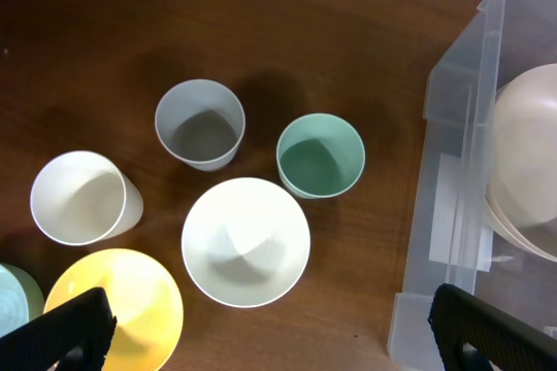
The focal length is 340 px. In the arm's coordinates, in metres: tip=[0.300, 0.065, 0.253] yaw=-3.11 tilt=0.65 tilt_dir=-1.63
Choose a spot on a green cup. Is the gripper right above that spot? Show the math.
Green cup: pixel (321, 153)
Where the gripper would land: (256, 266)
Offset right in the picture ≈ 0.069 m
Offset up in the picture ≈ 0.123 m
Picture right, in the arm's axes = (cos(yaw), sin(yaw)) = (cos(-3.11), sin(-3.11)) = (-1.000, -0.032)
Picture up, in the arm's axes = (-sin(yaw), cos(yaw)) = (0.032, -1.000)
Move = offset right × picture right + offset up × picture up = 0.069 × (-1.000, -0.032) + 0.123 × (0.032, -1.000) = (-0.065, -0.125) m
Target = tip + move = (0.300, 0.065) + (-0.065, -0.125) = (0.235, -0.060) m
Length of the move = √((-0.065)² + (-0.125)²) = 0.141 m
Lined up (within 0.02 m)? 0.141 ≥ 0.02, so no
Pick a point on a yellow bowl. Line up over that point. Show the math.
Yellow bowl: pixel (120, 269)
Where the gripper would land: (256, 266)
Offset right in the picture ≈ -0.137 m
Offset up in the picture ≈ -0.004 m
Picture right, in the arm's axes = (cos(yaw), sin(yaw)) = (cos(-3.11), sin(-3.11)) = (-1.000, -0.032)
Picture up, in the arm's axes = (-sin(yaw), cos(yaw)) = (0.032, -1.000)
Move = offset right × picture right + offset up × picture up = -0.137 × (-1.000, -0.032) + (-0.004) × (0.032, -1.000) = (0.137, 0.008) m
Target = tip + move = (0.300, 0.065) + (0.137, 0.008) = (0.437, 0.073) m
Length of the move = √(0.137² + 0.008²) = 0.137 m
Lined up before the move (within 0.02 m)? 0.137 ≥ 0.02, so no
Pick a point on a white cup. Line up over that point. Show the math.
White cup: pixel (87, 202)
Where the gripper would land: (256, 266)
Offset right in the picture ≈ -0.175 m
Offset up in the picture ≈ 0.064 m
Picture right, in the arm's axes = (cos(yaw), sin(yaw)) = (cos(-3.11), sin(-3.11)) = (-1.000, -0.032)
Picture up, in the arm's axes = (-sin(yaw), cos(yaw)) = (0.032, -1.000)
Move = offset right × picture right + offset up × picture up = -0.175 × (-1.000, -0.032) + 0.064 × (0.032, -1.000) = (0.177, -0.058) m
Target = tip + move = (0.300, 0.065) + (0.177, -0.058) = (0.477, 0.007) m
Length of the move = √(0.177² + (-0.058)²) = 0.186 m
Lined up before the move (within 0.02 m)? 0.186 ≥ 0.02, so no
